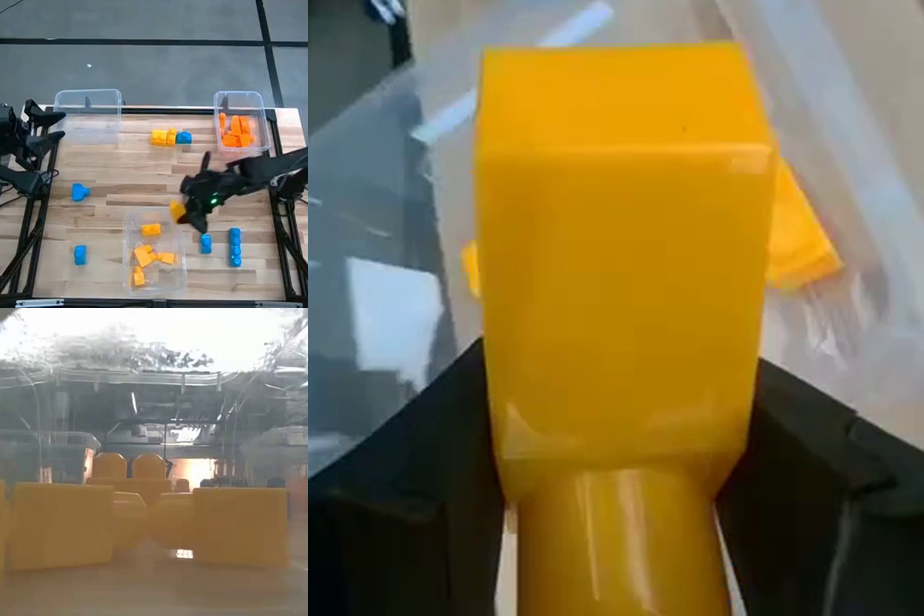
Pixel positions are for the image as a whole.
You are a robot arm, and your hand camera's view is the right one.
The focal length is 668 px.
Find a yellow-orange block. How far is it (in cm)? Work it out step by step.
Pixel: (628, 259)
Edges: (485, 329), (759, 329)
Apparent size = 759 - 485 = 274 px
Actual size ≈ 3.0 cm
Distance from the camera = focal length * actual size / apparent size = 668 * 3.0 / 274 = 7.3 cm
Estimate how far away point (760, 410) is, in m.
0.079
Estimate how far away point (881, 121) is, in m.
0.321
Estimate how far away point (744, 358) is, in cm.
7.4
